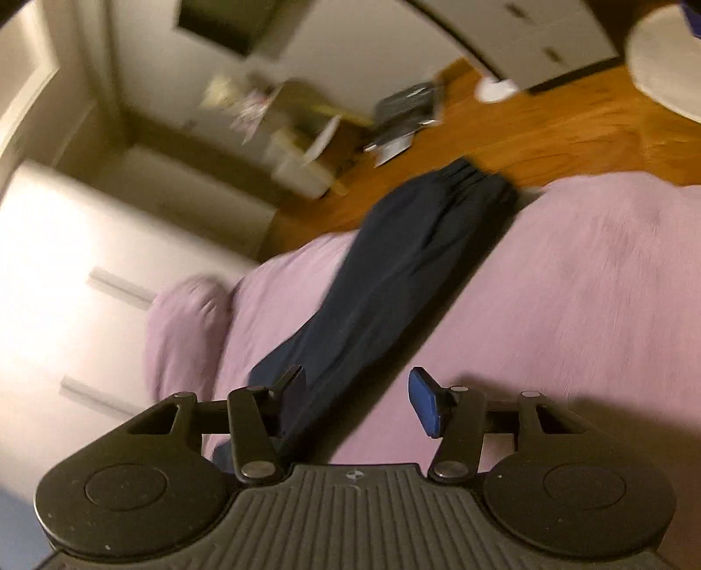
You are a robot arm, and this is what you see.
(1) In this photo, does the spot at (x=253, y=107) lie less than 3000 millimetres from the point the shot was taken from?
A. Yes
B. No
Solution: A. Yes
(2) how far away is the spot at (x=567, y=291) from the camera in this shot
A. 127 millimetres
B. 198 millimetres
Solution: A. 127 millimetres
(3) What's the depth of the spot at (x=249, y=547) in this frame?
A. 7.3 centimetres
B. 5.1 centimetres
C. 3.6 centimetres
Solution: C. 3.6 centimetres
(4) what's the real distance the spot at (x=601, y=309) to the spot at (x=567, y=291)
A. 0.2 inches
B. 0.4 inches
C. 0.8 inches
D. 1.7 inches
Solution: C. 0.8 inches
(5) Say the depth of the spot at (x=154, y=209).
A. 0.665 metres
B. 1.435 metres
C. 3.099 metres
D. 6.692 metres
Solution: C. 3.099 metres
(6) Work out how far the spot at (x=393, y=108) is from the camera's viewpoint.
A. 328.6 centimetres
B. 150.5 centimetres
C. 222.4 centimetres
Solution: B. 150.5 centimetres
